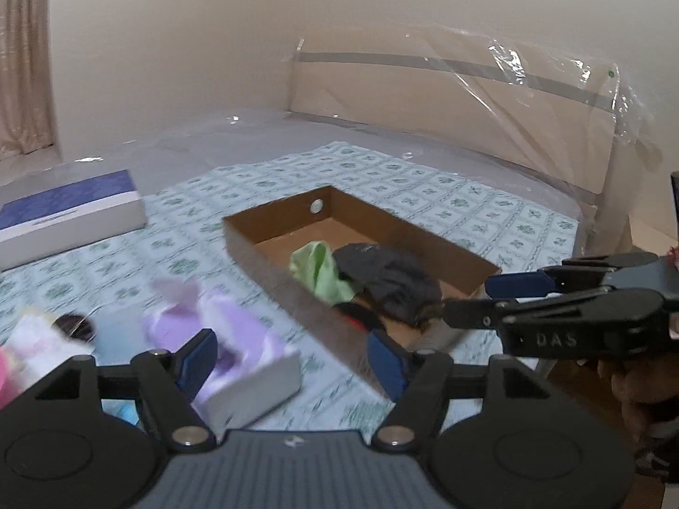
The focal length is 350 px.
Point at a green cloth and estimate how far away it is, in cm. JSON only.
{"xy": [312, 263], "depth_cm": 43.5}
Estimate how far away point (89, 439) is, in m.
0.052
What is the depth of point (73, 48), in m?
1.021
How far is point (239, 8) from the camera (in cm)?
142.8
